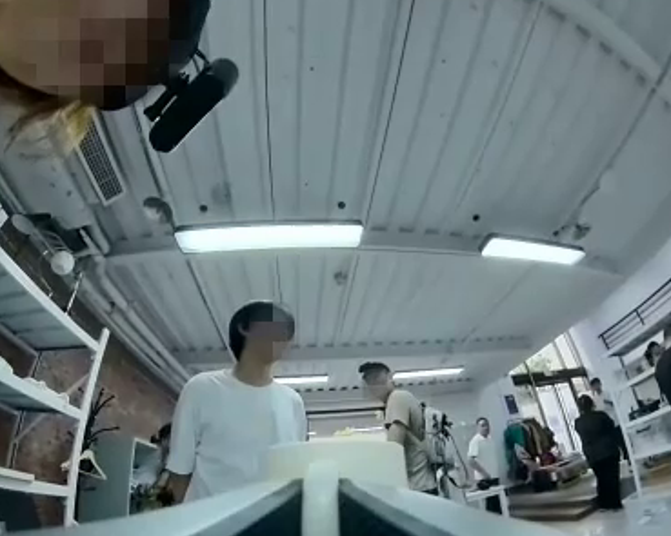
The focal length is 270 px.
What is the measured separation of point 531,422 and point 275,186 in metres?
6.455

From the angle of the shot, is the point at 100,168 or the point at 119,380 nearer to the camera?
the point at 100,168

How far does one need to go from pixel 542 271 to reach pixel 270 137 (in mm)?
3181

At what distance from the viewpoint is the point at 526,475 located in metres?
3.887

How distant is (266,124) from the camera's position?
1659 millimetres

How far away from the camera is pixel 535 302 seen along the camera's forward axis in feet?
11.195

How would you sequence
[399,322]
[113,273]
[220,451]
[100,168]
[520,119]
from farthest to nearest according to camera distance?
[399,322], [113,273], [520,119], [100,168], [220,451]

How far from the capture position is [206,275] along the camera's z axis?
2466 mm

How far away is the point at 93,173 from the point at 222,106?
2.837 feet

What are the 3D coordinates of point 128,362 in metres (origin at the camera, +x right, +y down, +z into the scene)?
(-2.354, 0.949, 2.488)

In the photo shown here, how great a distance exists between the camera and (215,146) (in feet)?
5.534

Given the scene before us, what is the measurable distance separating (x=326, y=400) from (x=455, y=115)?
4.682m

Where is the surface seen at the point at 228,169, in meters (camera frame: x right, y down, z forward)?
(-0.708, -0.691, 1.820)

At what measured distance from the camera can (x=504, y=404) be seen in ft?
16.317

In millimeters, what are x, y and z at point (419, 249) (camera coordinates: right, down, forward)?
(669, -159, 2226)

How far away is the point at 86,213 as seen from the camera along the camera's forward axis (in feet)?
4.841

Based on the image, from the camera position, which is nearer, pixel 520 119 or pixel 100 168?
pixel 100 168

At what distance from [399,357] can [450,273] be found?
61.37 inches

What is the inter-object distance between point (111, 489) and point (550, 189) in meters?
4.351

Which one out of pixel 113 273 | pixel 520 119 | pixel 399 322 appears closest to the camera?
pixel 520 119

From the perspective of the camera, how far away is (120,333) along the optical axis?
2203 mm

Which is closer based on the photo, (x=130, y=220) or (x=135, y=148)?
(x=135, y=148)

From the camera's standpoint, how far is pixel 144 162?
1.643m
